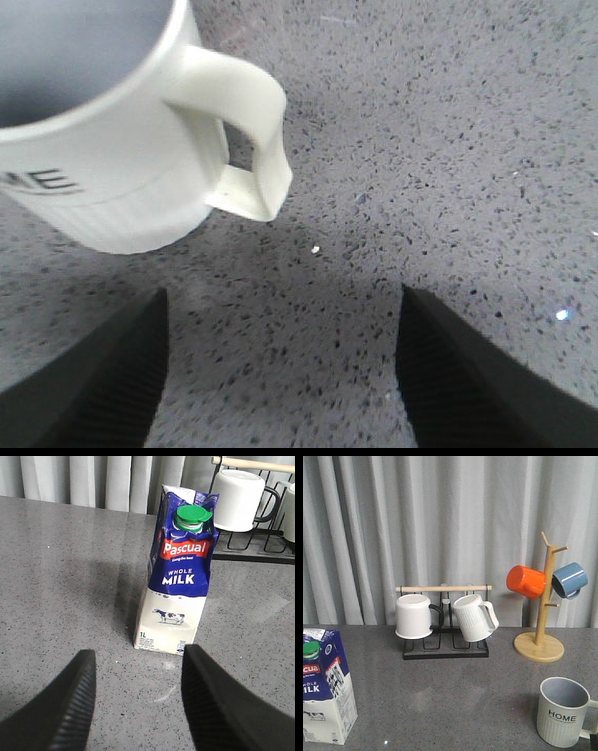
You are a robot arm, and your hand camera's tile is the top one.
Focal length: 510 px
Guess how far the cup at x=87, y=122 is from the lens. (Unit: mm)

118

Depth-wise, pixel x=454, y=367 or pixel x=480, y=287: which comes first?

pixel x=454, y=367

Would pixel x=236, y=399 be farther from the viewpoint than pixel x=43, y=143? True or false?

True

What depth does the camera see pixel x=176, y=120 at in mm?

141

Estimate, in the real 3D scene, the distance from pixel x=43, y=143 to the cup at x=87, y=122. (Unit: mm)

11

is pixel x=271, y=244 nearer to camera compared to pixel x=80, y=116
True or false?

False

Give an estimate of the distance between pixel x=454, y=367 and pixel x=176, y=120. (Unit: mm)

95

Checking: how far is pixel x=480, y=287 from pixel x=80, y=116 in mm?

150

